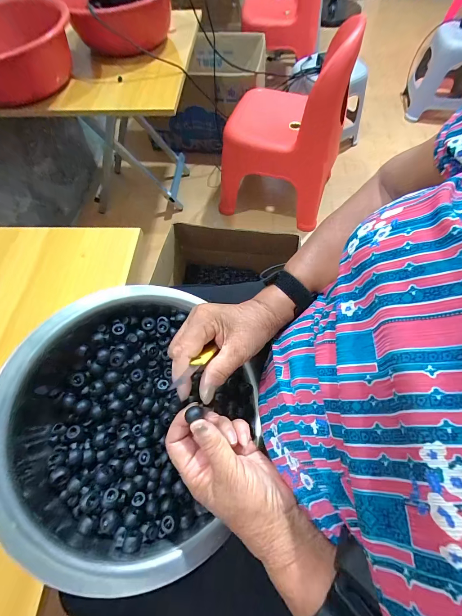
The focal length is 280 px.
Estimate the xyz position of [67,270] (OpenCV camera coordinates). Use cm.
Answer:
(-30.5, -7.1, 52.8)

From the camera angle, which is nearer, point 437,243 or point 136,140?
point 437,243

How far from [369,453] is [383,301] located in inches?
3.71

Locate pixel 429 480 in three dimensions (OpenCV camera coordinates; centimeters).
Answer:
(9.6, 8.3, 13.0)

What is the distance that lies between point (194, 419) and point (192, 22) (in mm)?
1136

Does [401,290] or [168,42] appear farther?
[168,42]

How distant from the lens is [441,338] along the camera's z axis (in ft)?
0.486

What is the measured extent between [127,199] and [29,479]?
130.6cm

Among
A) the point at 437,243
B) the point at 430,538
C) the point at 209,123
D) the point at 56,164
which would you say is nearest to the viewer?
the point at 430,538

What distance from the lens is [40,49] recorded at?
666 mm

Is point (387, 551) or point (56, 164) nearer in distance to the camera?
point (387, 551)

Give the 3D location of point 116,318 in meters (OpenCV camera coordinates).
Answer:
(-0.140, 0.013, 0.348)

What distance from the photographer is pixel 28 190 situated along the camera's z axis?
1.012 meters

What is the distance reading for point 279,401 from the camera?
0.268 m

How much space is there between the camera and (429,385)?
0.144 meters

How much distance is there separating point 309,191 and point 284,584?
3.713 feet

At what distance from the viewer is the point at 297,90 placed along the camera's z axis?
3.596ft

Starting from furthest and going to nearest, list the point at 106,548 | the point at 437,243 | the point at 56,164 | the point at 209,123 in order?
the point at 209,123
the point at 56,164
the point at 106,548
the point at 437,243

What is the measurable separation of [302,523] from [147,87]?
99.2cm

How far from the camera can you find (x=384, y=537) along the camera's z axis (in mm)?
149

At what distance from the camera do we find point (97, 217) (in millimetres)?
1290

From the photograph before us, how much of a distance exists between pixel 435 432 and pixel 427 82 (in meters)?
1.895

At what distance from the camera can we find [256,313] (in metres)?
0.293
